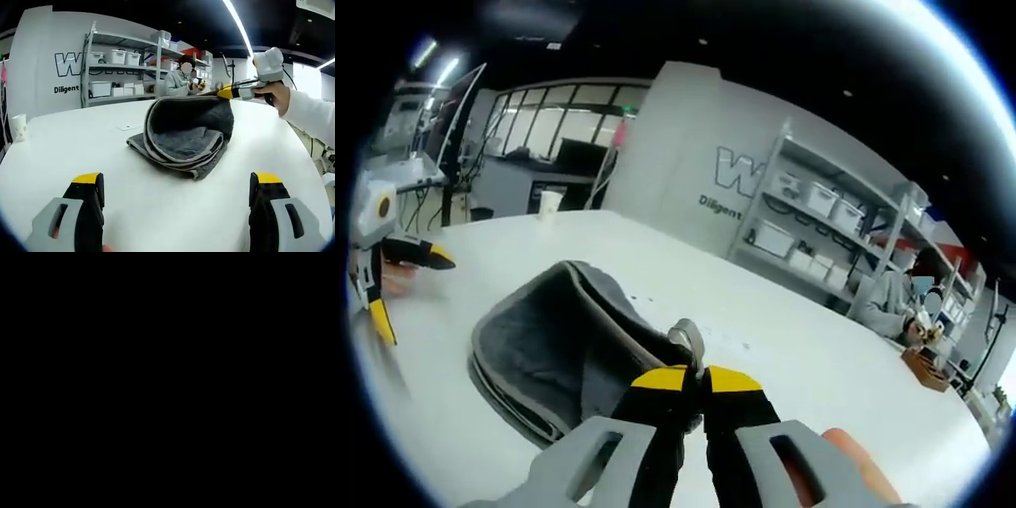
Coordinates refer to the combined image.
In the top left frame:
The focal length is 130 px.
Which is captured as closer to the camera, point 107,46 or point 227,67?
point 227,67

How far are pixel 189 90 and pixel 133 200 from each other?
1633 mm

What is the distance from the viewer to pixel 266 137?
0.344 m

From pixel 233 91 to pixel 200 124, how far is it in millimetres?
118

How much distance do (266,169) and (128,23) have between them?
356.4cm

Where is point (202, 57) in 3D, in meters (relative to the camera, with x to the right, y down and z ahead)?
(1.527, -2.946, 4.832)

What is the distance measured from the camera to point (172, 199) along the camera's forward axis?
15.3 centimetres

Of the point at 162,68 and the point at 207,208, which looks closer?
the point at 207,208

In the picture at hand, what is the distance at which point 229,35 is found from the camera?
3179 millimetres

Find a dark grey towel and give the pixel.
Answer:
[185, 134]

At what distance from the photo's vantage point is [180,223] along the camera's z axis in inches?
4.51

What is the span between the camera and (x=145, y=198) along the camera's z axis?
15.4cm

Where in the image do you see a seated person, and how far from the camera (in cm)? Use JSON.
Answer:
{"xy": [181, 79], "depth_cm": 173.7}

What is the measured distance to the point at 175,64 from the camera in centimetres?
312.3

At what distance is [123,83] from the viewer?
273.6cm

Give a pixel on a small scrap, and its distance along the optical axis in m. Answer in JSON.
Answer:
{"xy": [124, 128], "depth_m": 0.418}

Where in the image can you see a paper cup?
(18, 128)

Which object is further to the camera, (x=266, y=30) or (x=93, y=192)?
(x=266, y=30)

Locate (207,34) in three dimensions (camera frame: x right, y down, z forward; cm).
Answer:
(129.8, -306.6, 329.4)

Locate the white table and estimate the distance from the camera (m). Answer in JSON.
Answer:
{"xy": [76, 149], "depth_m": 0.255}

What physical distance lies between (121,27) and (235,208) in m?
3.426

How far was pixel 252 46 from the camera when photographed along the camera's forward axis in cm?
351.8
